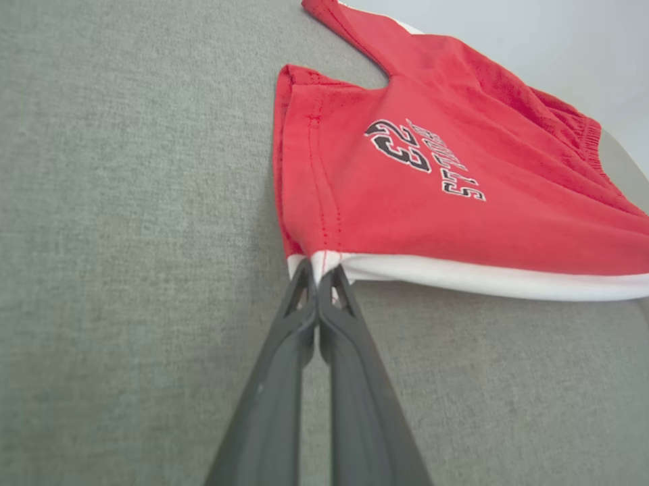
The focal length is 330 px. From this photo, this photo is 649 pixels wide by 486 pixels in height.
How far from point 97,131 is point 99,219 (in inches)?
1.46

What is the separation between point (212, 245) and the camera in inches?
4.53

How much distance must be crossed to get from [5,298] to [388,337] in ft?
0.41

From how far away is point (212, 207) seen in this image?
121mm

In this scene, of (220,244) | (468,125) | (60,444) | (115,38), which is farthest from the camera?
(468,125)

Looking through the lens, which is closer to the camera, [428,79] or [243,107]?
[243,107]

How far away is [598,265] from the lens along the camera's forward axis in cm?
19.2

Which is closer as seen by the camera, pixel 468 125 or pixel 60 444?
pixel 60 444

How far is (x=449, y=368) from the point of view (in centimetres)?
14.1

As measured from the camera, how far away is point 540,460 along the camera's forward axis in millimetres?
148

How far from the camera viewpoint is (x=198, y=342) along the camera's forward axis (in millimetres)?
101

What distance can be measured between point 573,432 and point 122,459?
0.645 feet

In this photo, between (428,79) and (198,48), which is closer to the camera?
(198,48)

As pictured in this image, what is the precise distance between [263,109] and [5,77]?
0.325 ft

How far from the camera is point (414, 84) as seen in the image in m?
0.23

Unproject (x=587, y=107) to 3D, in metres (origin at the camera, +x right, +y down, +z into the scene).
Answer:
(0.556, -0.287, 0.694)

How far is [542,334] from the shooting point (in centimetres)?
17.9

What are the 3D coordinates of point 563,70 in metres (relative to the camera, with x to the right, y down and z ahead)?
(0.432, -0.313, 0.590)

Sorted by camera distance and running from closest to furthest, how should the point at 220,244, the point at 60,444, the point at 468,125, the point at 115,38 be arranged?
1. the point at 60,444
2. the point at 220,244
3. the point at 115,38
4. the point at 468,125

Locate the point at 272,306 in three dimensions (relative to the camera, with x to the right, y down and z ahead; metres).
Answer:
(-0.018, 0.022, 0.116)

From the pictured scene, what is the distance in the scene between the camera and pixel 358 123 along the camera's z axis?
17.6 centimetres

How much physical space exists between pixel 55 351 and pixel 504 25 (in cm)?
64.4
